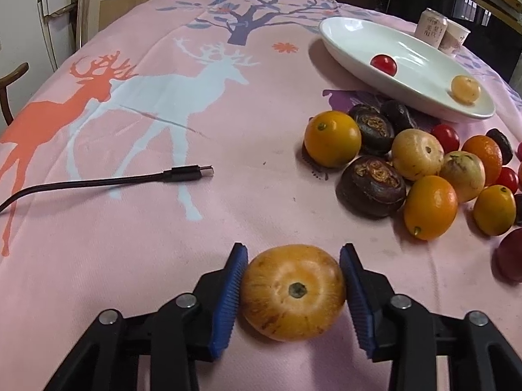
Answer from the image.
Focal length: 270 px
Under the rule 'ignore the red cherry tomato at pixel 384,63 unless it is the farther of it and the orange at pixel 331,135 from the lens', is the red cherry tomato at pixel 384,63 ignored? No.
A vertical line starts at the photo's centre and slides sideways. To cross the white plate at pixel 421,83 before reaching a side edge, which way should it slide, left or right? Right.
